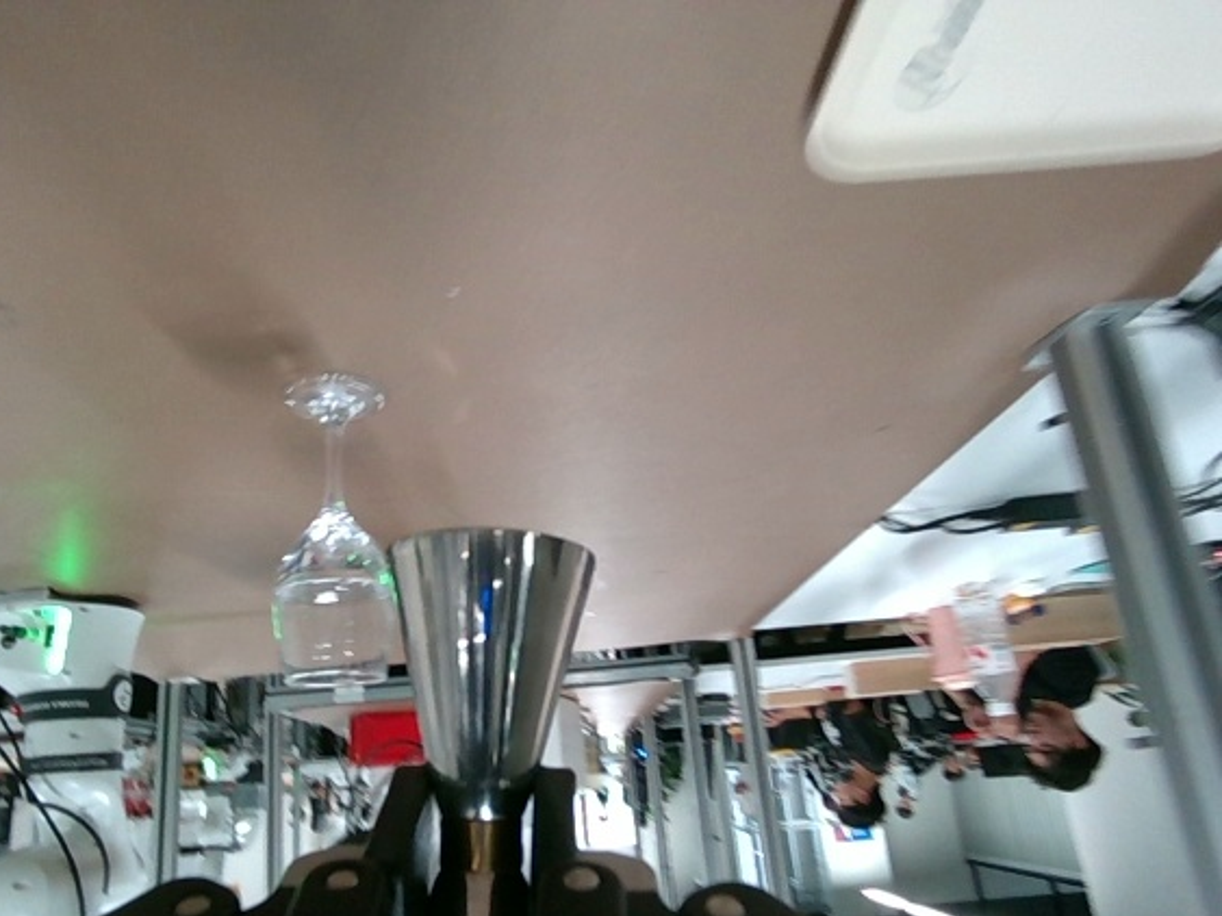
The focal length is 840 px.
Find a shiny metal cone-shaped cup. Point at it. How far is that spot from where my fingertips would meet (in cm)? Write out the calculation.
Where the fingertips would meet: pixel (481, 848), depth ~ 16.4 cm
Shiny metal cone-shaped cup: pixel (491, 598), depth ~ 14.5 cm
Forward = object depth - fingertip depth = 14.5 - 16.4 = -1.9 cm
Right of the fingertips ~ 0.3 cm
Down from the fingertips ~ -5.1 cm
Total distance = sqrt(forward**2 + right**2 + down**2) = sqrt((-1.9)**2 + 0.3**2 + (-5.1)**2) = 5.5 cm
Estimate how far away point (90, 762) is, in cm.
102.0
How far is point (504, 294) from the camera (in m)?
0.48
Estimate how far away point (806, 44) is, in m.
0.33
